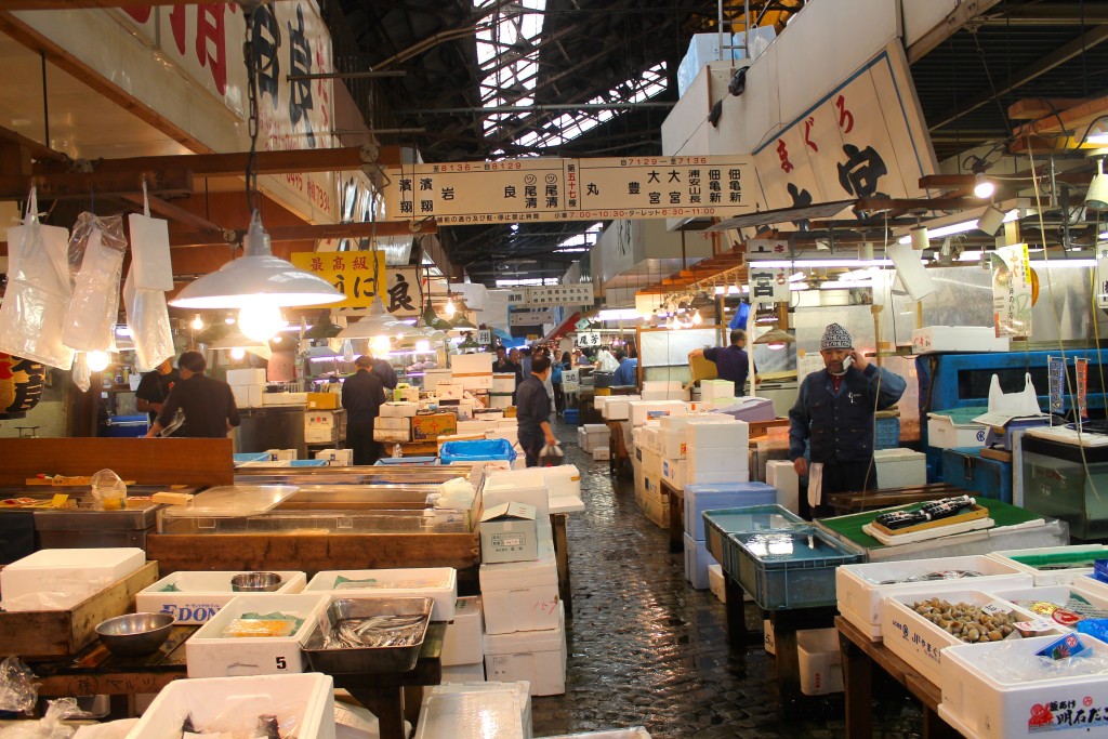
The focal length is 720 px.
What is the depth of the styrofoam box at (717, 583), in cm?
634.4
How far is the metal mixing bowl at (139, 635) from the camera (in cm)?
286.7
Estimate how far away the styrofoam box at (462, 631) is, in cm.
416.0
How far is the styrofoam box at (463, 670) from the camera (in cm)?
418.0
